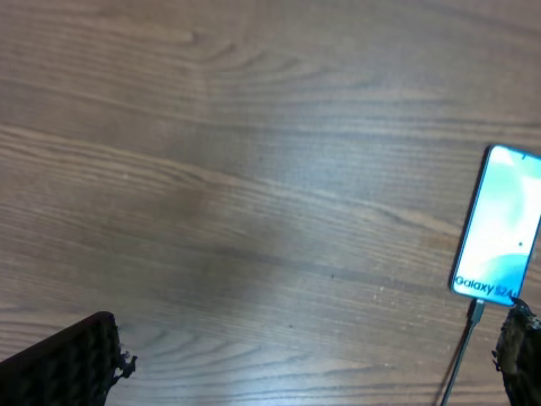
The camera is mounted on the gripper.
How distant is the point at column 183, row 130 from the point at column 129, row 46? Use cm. 9 cm or so.
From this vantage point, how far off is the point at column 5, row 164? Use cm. It's about 35 cm away.
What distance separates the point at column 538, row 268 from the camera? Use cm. I'd estimate 37 cm.
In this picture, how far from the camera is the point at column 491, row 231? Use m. It's 0.36 m away.
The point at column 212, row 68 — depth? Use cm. Looks like 35 cm.
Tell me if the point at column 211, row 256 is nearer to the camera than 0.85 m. yes
